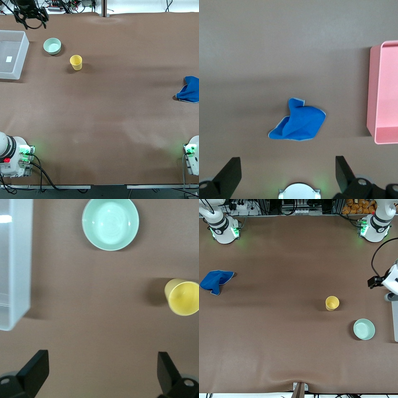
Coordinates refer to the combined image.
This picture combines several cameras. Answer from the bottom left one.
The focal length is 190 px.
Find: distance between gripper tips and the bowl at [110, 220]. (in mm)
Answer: roughly 353 millimeters
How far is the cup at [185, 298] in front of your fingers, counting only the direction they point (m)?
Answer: roughly 0.297 meters
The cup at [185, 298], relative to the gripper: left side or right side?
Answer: right
